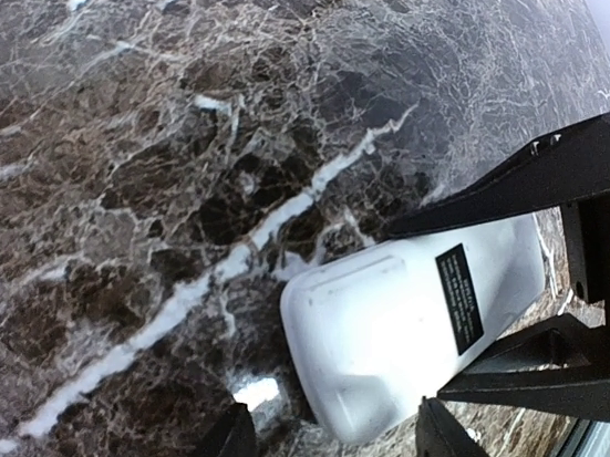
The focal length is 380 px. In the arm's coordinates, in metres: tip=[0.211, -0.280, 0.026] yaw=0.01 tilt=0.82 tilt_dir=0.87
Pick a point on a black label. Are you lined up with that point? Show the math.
Black label: at (453, 268)
Spot straight below the gripper: (331, 415)
Gap right in the picture ~ 0.048 m
Gap up in the picture ~ 0.041 m
Picture right, in the arm's axes = (cos(yaw), sin(yaw)) = (cos(0.01), sin(0.01)) = (1.000, 0.010)
Picture up, in the arm's axes = (-sin(yaw), cos(yaw)) = (-0.010, 1.000)
Move = gap right * picture right + gap up * picture up = 0.048 * (1.000, 0.010) + 0.041 * (-0.010, 1.000) = (0.048, 0.041) m
Target = tip + move = (0.211, -0.280) + (0.048, 0.041) = (0.259, -0.239) m
Length of the move = sqrt(0.048**2 + 0.041**2) = 0.063 m
Lined up (within 0.02 m)? 0.063 >= 0.02, so no
